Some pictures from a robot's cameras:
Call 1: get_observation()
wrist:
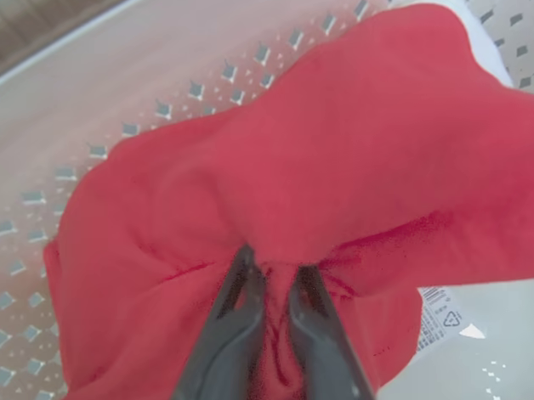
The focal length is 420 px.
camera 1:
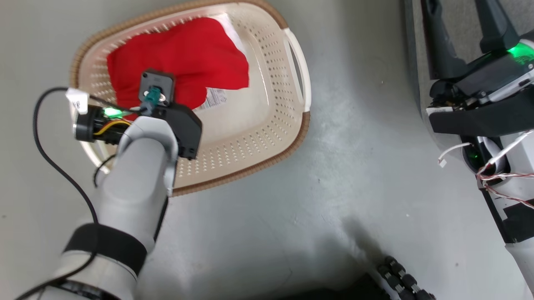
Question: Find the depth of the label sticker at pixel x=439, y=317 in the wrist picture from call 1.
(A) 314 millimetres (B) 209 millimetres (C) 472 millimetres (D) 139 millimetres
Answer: B

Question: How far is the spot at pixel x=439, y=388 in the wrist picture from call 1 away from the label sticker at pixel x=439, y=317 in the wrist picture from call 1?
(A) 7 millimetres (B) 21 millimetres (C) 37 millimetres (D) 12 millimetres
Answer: C

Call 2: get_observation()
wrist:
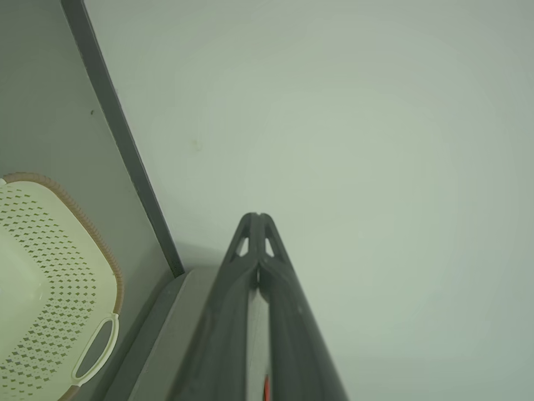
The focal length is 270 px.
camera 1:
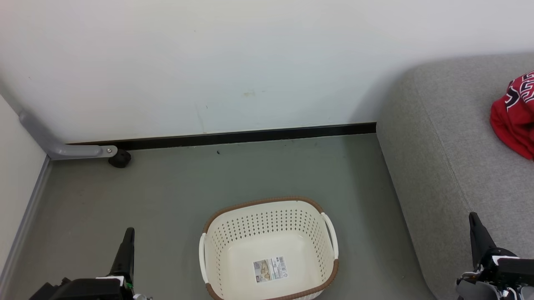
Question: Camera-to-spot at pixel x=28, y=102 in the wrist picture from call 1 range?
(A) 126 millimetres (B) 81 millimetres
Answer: A

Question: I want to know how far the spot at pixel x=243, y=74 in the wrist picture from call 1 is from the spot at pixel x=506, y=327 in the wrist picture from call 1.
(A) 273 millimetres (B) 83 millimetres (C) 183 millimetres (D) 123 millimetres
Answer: C

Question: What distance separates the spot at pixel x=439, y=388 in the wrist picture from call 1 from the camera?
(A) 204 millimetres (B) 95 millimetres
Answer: A

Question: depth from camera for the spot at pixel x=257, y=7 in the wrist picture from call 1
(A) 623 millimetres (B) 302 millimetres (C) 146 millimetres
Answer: C

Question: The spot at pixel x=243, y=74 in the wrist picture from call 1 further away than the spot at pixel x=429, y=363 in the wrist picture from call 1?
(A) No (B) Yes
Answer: A

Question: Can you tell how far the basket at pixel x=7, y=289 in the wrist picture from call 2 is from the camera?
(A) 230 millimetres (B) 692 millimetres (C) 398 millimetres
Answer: C

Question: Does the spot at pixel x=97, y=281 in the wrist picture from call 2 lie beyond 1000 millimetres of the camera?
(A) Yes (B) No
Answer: B

